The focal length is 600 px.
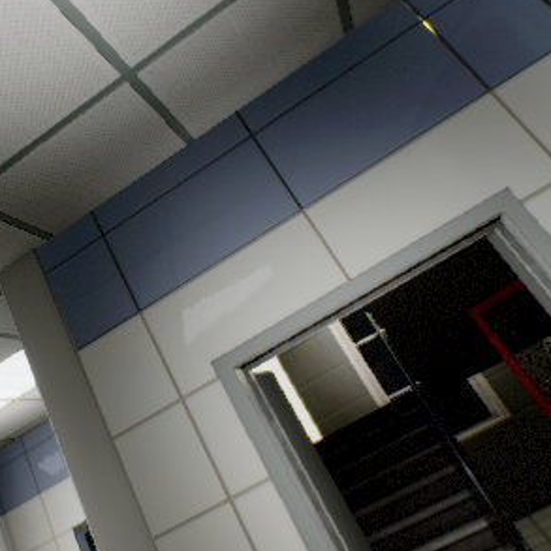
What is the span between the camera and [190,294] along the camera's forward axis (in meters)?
3.13

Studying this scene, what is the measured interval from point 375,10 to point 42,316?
2428 millimetres

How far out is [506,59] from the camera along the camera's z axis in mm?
3010

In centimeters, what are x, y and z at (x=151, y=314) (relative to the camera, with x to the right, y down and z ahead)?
(-67, 20, 315)

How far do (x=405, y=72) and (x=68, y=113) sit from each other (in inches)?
65.8

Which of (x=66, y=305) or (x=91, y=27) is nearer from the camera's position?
(x=91, y=27)

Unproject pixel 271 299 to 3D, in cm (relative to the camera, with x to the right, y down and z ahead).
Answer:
(-5, 11, 304)

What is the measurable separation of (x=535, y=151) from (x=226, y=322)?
1583 mm

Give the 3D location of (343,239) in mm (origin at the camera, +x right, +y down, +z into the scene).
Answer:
(292, -185, 3018)

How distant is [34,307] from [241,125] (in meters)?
1.56

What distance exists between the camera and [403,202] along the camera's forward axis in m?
2.99

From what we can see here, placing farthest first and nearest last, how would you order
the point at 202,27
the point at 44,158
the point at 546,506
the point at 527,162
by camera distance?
1. the point at 546,506
2. the point at 527,162
3. the point at 44,158
4. the point at 202,27

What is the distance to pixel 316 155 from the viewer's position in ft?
10.2

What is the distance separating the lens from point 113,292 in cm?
322

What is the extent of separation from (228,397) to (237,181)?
1102mm

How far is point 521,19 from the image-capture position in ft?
9.93

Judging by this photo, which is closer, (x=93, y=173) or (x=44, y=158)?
(x=44, y=158)

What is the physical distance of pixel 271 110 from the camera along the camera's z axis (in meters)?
3.22

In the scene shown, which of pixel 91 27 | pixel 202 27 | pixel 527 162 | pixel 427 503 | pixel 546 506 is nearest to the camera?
pixel 91 27

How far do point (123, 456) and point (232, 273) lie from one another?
1.08 meters

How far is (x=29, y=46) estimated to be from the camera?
2.06 m

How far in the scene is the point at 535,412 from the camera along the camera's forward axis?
854 centimetres

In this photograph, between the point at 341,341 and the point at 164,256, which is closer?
the point at 164,256
